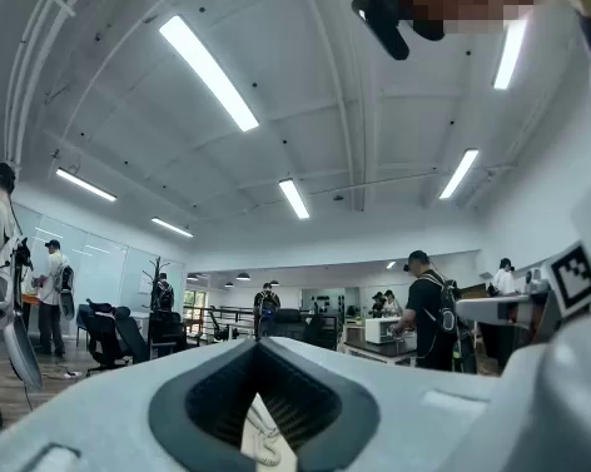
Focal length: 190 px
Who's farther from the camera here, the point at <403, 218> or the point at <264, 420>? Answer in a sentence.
The point at <403, 218> is farther.
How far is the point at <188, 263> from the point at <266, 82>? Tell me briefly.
Approximately 5.44m.
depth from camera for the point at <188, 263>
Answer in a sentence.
The depth is 5.43m.
